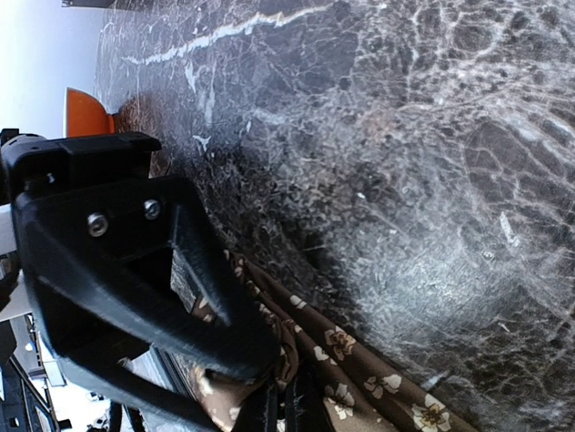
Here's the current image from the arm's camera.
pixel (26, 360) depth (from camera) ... 2455 mm
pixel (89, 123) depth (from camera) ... 256 mm
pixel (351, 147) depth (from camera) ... 73 mm
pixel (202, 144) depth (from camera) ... 132 mm
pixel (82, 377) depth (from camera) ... 90 mm
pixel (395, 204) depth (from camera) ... 66 mm
